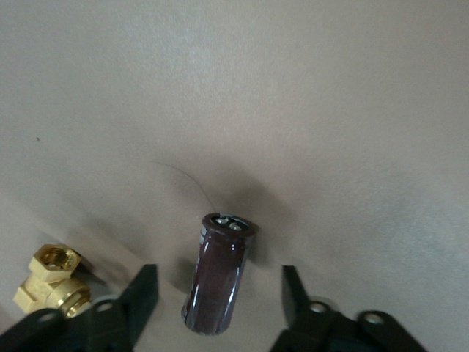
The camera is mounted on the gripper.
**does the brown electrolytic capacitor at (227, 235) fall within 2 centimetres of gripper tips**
No

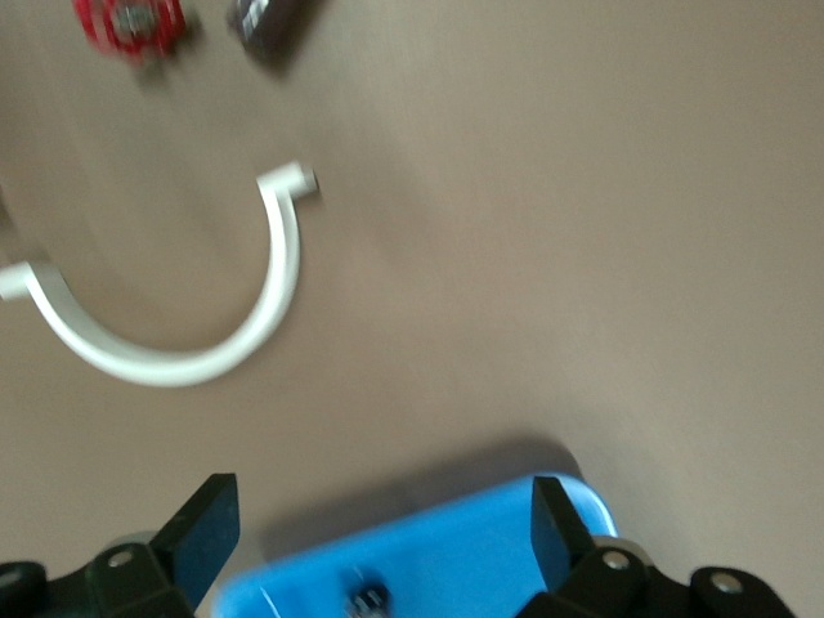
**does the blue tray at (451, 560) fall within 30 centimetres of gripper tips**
Yes

